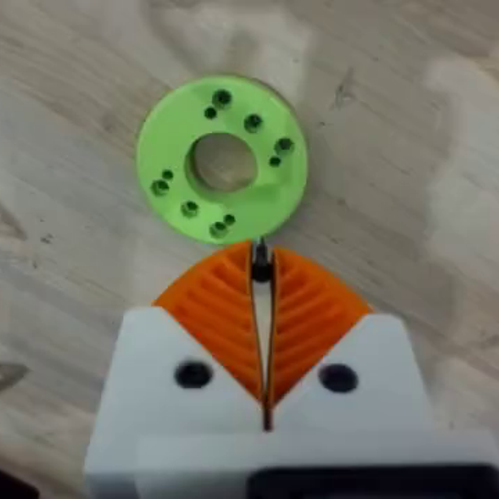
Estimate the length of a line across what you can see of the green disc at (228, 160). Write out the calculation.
True span ≈ 8.7 cm
Opposite edges: (137, 160), (307, 160)
Span in pixels = 307 − 137 = 170 px
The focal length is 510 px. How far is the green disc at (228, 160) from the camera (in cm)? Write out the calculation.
Distance = focal length × true span ÷ span in pixels = 510 × 8.7 ÷ 170 = 26.1 cm
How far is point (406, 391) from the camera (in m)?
0.130
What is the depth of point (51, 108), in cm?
27.1
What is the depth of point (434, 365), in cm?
32.2
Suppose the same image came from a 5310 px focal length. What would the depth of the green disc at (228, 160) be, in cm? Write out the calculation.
Distance = focal length × true span ÷ span in pixels = 5310 × 8.7 ÷ 170 = 271.7 cm
